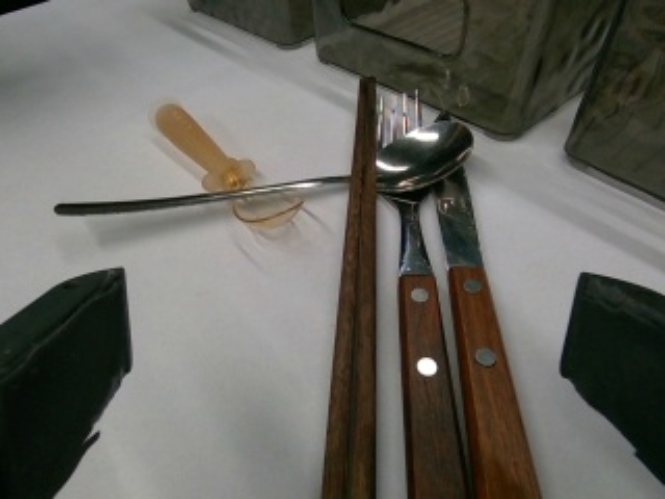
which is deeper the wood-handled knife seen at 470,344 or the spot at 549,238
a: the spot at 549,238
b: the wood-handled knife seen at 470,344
a: the spot at 549,238
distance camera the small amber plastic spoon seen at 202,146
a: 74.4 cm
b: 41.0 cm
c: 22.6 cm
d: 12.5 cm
c: 22.6 cm
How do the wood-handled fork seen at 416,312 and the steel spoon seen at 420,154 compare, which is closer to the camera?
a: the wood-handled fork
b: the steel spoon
a: the wood-handled fork
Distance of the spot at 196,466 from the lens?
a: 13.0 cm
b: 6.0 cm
a: 13.0 cm
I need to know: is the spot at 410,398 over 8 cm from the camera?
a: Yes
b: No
a: Yes
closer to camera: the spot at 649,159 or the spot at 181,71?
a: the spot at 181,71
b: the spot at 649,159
b: the spot at 649,159
